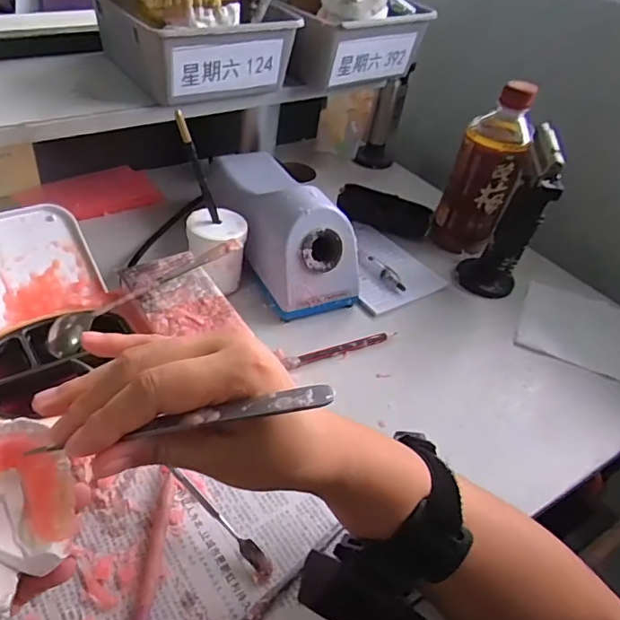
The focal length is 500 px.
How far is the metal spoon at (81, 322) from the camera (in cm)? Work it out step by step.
Edges: (46, 346), (240, 248)
Actual size across the view ~ 17.1 cm
Size in the image = sqrt((240 - 46)**2 + (346 - 248)**2) = 217 px
Depth = focal length * actual size / size in the image = 500 * 17.1 / 217 = 39.4 cm
